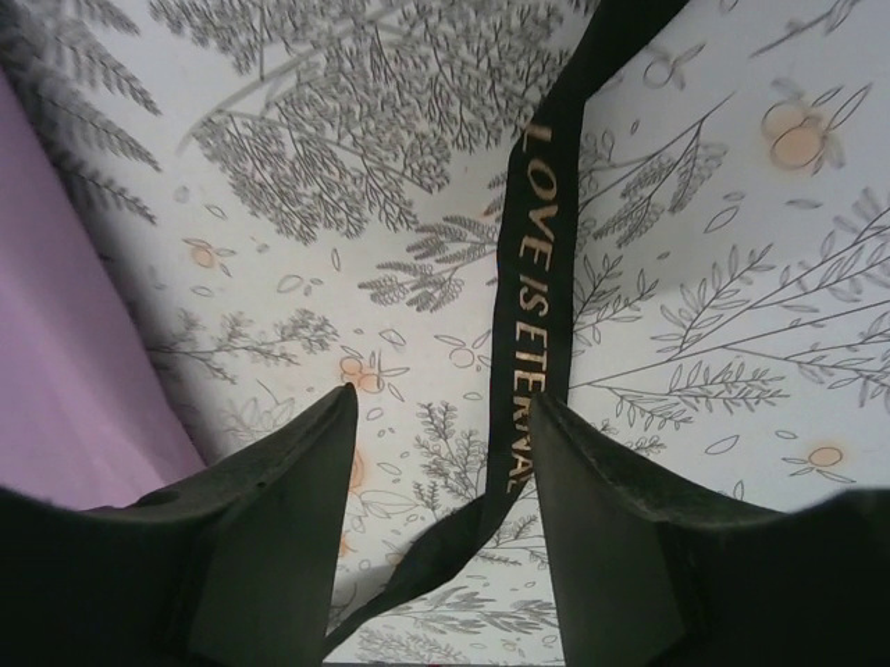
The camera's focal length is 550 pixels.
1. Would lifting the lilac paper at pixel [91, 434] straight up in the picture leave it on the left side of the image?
yes
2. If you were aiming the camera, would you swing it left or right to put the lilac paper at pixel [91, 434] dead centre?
left
